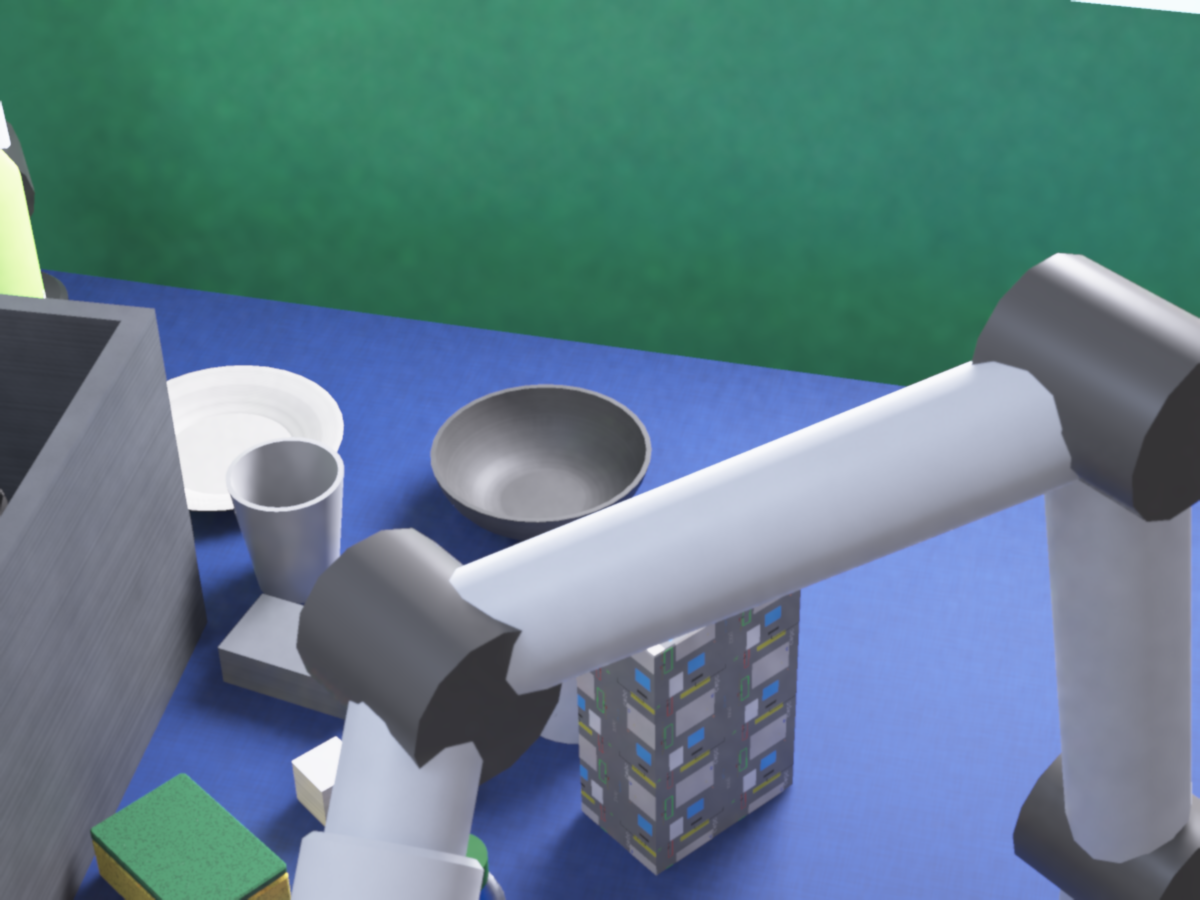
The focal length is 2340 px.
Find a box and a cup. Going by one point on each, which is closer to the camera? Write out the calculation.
Box: at (691, 732), depth ≈ 115.2 cm
Cup: at (294, 531), depth ≈ 132.0 cm
Compare the depths: 115.2 < 132.0
Closer: box
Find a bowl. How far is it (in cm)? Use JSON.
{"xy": [539, 458], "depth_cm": 145.6}
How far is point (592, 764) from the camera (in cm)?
119.8
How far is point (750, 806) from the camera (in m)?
1.224
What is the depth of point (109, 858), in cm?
117.8
